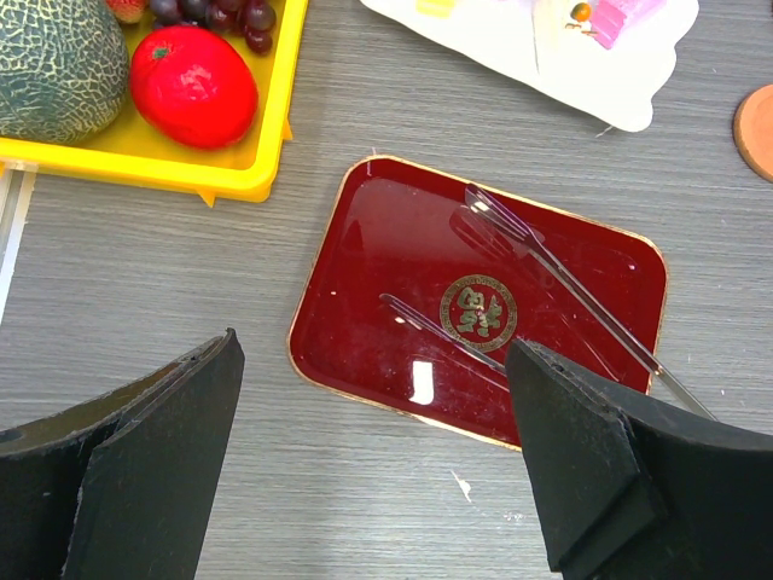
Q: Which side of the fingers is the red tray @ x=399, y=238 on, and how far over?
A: 1.3 cm to the right
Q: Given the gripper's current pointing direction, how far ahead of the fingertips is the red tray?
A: 16.7 cm
